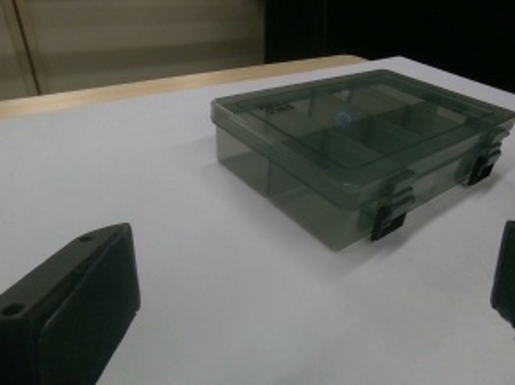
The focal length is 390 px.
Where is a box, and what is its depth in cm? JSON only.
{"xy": [375, 163], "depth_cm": 21.3}
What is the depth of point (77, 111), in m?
0.337
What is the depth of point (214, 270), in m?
0.201
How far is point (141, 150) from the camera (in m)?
0.293
